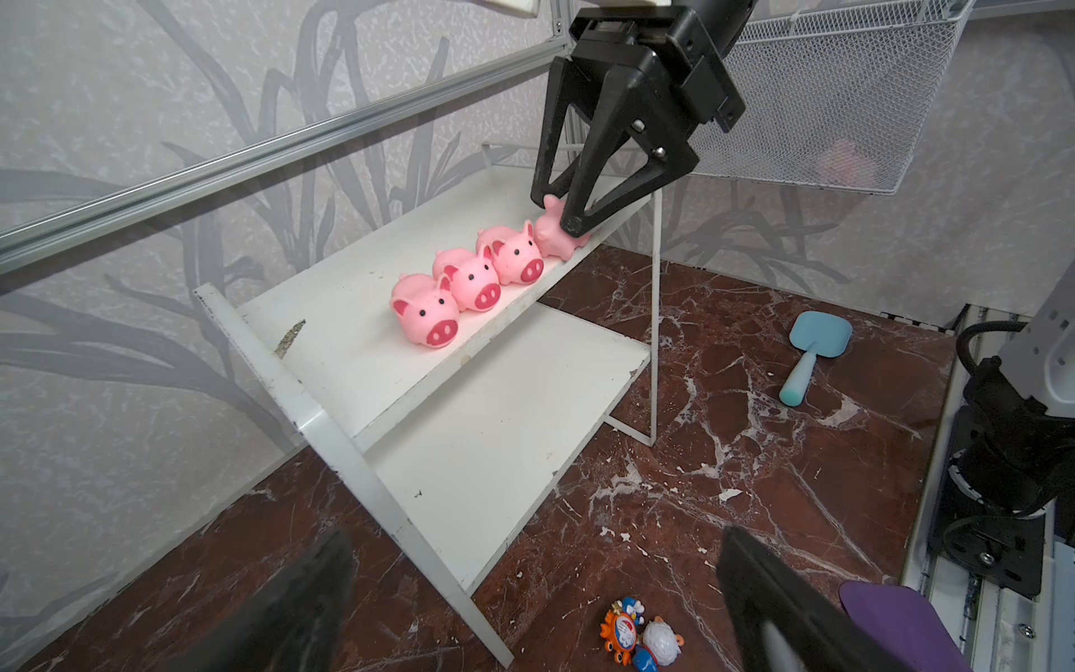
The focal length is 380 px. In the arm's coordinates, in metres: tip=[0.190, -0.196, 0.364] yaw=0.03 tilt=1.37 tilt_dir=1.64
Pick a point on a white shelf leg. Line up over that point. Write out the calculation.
White shelf leg: pixel (319, 428)
Spot straight below the gripper: below the picture
Gap right in the picture ≈ -0.087 m
Gap up in the picture ≈ 0.056 m
Picture right, in the arm's axes = (cos(yaw), sin(yaw)) = (cos(0.03), sin(0.03)) = (1.000, 0.030)
Picture up, in the arm's axes = (-sin(yaw), cos(yaw)) = (-0.030, 1.000)
Move = gap right * picture right + gap up * picture up = -0.087 * (1.000, 0.030) + 0.056 * (-0.030, 1.000) = (-0.089, 0.053) m
Goal = tip + move = (0.190, -0.196) + (-0.089, 0.053) = (0.101, -0.143) m
Length of the move = sqrt((-0.089)^2 + 0.053^2) = 0.104 m
Already lined up (within 0.02 m)? 0.104 >= 0.02, so no
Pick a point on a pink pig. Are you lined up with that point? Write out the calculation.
Pink pig: pixel (423, 304)
Spot straight below the gripper: below the picture
Gap right in the picture ≈ -0.055 m
Gap up in the picture ≈ 0.118 m
Picture right, in the arm's axes = (cos(yaw), sin(yaw)) = (cos(0.03), sin(0.03)) = (1.000, 0.030)
Picture up, in the arm's axes = (-sin(yaw), cos(yaw)) = (-0.030, 1.000)
Move = gap right * picture right + gap up * picture up = -0.055 * (1.000, 0.030) + 0.118 * (-0.030, 1.000) = (-0.059, 0.116) m
Goal = tip + move = (0.190, -0.196) + (-0.059, 0.116) = (0.131, -0.080) m
Length of the move = sqrt((-0.059)^2 + 0.116^2) = 0.130 m
Lined up (within 0.02 m)? 0.130 >= 0.02, so no
